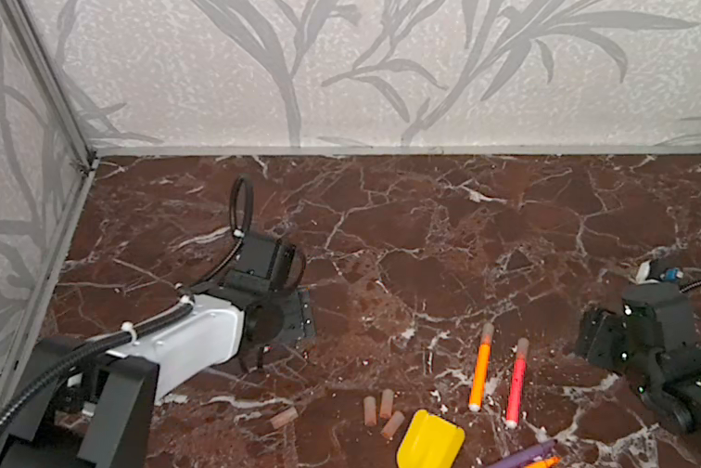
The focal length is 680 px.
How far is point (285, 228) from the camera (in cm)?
113.2
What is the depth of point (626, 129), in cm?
126.4
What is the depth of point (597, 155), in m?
1.245
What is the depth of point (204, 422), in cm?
91.8
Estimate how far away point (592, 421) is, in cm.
91.9
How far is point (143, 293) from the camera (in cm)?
104.9
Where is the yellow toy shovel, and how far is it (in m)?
(429, 450), 0.882 m
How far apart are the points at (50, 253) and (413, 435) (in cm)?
69.2
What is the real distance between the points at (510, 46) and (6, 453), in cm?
91.3
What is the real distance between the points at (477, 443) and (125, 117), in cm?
81.5
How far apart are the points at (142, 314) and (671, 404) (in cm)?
74.2
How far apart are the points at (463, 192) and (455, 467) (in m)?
0.478
